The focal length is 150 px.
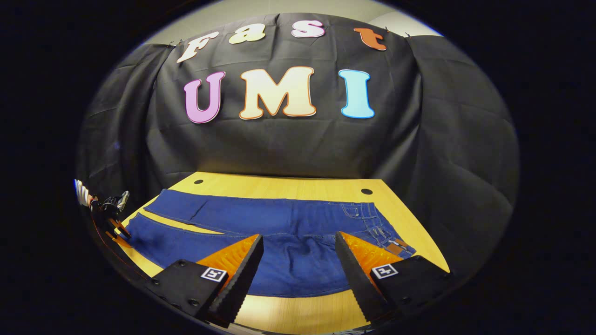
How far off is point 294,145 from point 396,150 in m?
0.560

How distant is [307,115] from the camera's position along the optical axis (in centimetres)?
62.2

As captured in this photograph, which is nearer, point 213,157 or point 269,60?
point 269,60

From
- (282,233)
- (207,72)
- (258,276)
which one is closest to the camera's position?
(258,276)

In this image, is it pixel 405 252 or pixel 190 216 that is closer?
pixel 405 252

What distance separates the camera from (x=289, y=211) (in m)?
0.484

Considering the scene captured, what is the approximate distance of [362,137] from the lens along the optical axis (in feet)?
2.125

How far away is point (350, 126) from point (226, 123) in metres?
0.591

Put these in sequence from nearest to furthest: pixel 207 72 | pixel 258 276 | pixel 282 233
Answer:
pixel 258 276
pixel 282 233
pixel 207 72

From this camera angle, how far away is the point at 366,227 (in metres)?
0.374

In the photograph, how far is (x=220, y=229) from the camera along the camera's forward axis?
0.376 meters

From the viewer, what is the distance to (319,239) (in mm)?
359

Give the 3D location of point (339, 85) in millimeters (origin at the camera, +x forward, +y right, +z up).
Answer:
(566, 189, 446)

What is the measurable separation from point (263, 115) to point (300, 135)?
0.645 feet

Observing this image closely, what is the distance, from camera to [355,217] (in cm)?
42.6

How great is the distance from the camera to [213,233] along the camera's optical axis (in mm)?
356

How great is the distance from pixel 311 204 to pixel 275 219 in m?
0.148

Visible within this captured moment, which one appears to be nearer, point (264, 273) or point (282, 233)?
point (264, 273)

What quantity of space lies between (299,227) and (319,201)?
0.546ft

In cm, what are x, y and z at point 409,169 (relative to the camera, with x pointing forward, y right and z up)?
(70.3, 65.8, 1.2)

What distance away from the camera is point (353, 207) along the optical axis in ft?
1.570

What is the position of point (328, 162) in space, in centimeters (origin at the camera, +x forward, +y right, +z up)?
(71.2, 14.7, 5.0)

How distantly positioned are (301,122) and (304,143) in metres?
0.111
